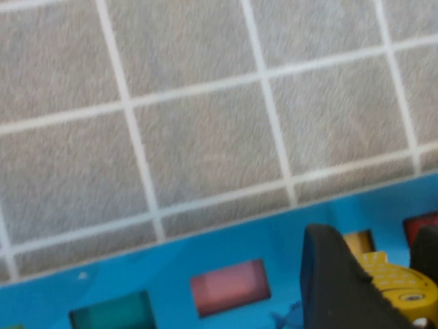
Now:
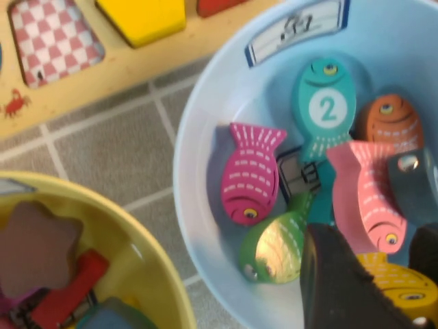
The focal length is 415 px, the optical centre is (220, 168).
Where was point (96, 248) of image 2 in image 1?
out of view
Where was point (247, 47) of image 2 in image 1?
out of view
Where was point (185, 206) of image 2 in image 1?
out of view
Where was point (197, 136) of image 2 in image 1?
out of view
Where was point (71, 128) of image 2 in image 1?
out of view
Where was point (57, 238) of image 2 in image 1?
out of view
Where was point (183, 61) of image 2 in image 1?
out of view
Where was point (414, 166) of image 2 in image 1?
out of view
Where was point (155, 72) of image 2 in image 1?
out of view
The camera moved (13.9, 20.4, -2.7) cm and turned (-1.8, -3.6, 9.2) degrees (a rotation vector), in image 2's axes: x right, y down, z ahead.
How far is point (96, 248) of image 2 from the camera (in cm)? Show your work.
Same point in image 1: out of view, so can't triangulate
Depth ~ 17.5 cm
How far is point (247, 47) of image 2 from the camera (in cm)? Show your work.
Same point in image 1: out of view, so can't triangulate
Depth ~ 14.8 cm
